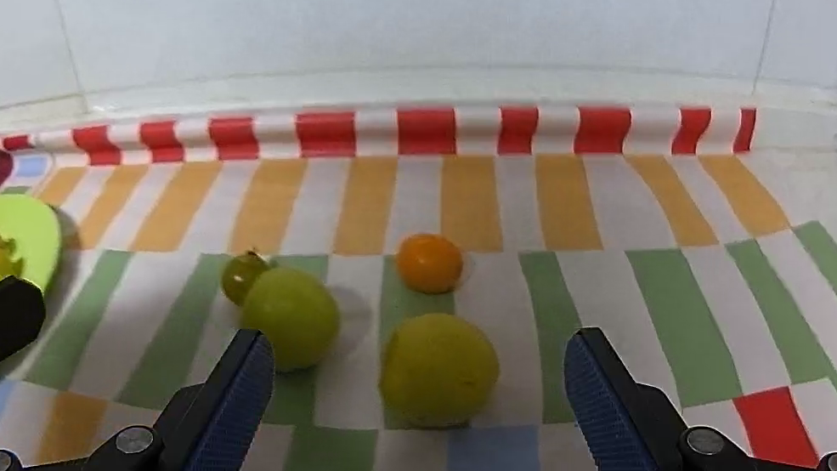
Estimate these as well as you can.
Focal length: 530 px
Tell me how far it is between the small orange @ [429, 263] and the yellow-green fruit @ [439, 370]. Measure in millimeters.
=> ~83 mm.
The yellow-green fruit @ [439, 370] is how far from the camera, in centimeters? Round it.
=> ~20 cm.
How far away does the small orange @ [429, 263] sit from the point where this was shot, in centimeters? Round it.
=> ~27 cm.
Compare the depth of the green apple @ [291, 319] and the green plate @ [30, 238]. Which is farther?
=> The green plate.
